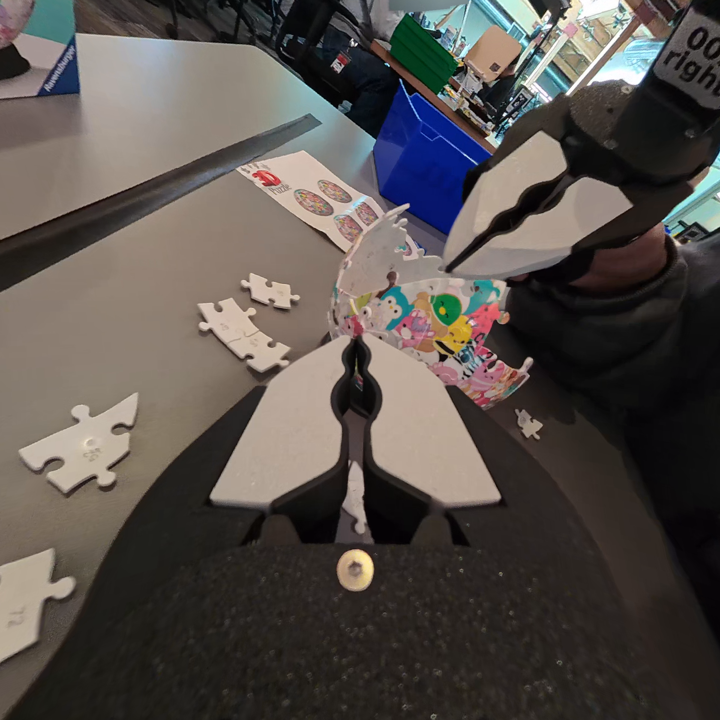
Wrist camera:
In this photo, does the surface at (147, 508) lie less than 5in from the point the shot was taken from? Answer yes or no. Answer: Yes.
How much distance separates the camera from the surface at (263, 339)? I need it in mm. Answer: Maybe 195mm.
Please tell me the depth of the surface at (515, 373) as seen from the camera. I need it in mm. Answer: I'd estimate 154mm.
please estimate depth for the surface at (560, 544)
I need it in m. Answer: It's roughly 0.056m from the lens.
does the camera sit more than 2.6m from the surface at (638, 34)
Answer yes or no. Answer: Yes.
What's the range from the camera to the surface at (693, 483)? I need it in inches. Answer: Roughly 12.1in.
